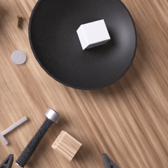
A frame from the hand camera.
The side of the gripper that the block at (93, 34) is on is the right.
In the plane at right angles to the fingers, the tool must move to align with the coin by 62 millimeters to the left and 58 millimeters up.
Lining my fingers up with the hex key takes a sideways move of 70 millimeters to the left.
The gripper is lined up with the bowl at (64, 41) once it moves 12 millimeters to the right and 81 millimeters up.
